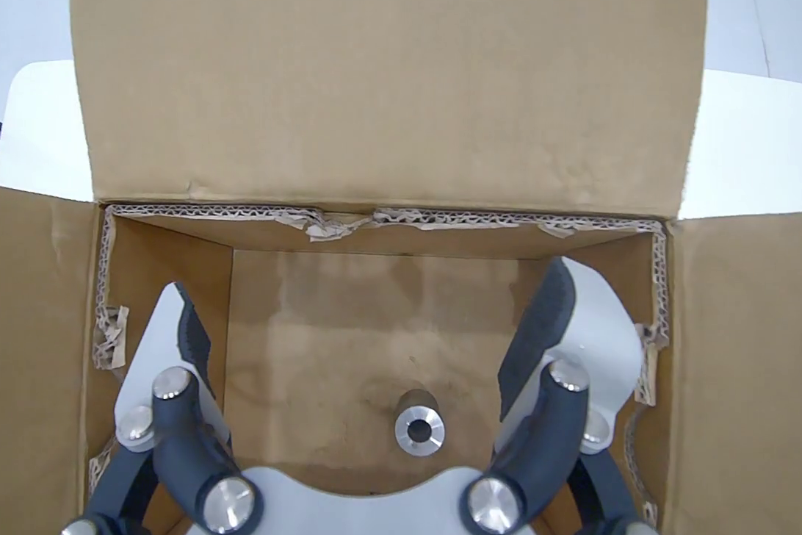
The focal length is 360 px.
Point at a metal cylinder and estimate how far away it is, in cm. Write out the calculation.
Location: (419, 424)
Opposite edges: (395, 422), (443, 422)
Size in pixels = 443 - 395 = 48 px
Actual size: about 3.8 cm
Depth = focal length * actual size / size in pixels = 360 * 3.8 / 48 = 28.5 cm
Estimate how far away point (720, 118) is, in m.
0.330
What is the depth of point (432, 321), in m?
0.328
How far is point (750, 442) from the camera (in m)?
0.155
